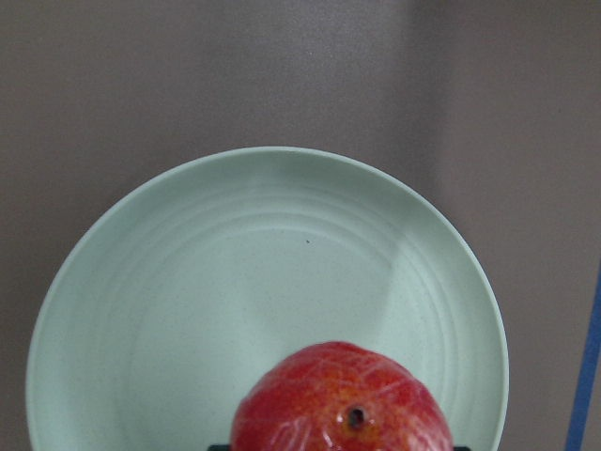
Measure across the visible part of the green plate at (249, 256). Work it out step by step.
Physical size ≈ 21.5 cm
Edge pixels: (45, 299), (494, 299)
Size in the image = 494 - 45 = 449 px
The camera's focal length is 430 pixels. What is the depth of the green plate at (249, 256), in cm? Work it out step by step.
Depth = focal length · physical size / size in the image = 430 · 21.5 / 449 = 20.6 cm
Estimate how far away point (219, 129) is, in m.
0.231
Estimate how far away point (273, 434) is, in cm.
14.8
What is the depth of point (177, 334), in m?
0.224
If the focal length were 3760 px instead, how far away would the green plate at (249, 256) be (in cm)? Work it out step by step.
Depth = focal length · physical size / size in the image = 3760 · 21.5 / 449 = 180.0 cm
